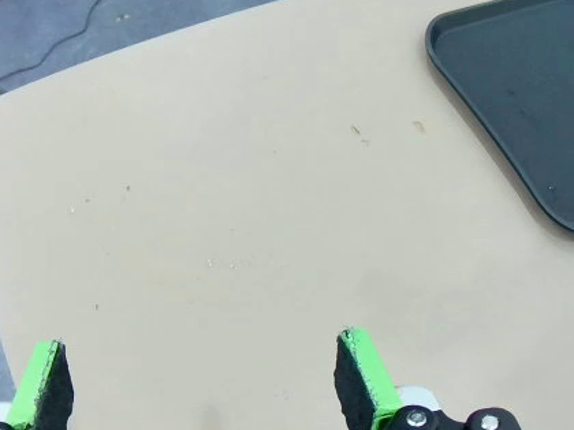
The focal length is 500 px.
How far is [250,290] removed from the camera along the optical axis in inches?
13.31

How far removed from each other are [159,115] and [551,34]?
0.437 m

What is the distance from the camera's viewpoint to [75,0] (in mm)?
1626

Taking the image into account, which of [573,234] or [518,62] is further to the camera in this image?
[518,62]

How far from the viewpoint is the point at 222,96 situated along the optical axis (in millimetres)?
404

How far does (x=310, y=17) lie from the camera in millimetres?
452

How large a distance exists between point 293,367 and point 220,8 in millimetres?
1602

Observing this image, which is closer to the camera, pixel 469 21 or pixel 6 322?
pixel 6 322

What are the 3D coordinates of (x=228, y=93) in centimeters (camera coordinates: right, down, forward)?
(-4.8, -10.2, 40.5)

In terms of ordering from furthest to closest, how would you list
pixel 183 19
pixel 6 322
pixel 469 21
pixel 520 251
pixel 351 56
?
1. pixel 183 19
2. pixel 469 21
3. pixel 351 56
4. pixel 520 251
5. pixel 6 322

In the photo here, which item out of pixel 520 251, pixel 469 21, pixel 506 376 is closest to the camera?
pixel 506 376

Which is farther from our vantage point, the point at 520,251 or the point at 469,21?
the point at 469,21

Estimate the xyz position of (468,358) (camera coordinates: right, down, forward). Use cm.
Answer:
(13.2, 10.2, 33.2)

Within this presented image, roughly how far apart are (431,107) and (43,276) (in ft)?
1.140

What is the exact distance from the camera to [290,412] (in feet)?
1.004

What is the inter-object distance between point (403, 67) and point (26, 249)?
358 millimetres

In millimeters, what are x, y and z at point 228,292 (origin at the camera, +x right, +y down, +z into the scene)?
(-39, 54, 336)

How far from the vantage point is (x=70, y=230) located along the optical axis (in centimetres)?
34.1

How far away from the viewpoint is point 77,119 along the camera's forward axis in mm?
381

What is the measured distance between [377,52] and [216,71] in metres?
0.151

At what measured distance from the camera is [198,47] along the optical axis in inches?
16.70

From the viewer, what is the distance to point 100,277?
12.96 inches

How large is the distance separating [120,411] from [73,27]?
5.364 feet
